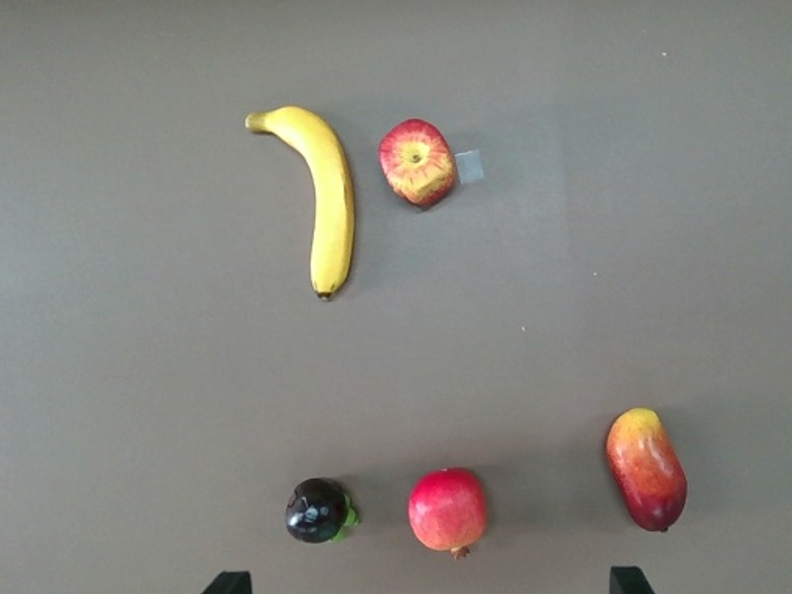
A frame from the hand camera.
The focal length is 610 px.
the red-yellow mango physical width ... 0.064 metres
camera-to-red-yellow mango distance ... 0.569 metres
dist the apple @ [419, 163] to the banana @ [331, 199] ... 0.095 metres
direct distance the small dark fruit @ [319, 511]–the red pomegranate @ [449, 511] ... 0.126 metres
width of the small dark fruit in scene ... 0.064 metres
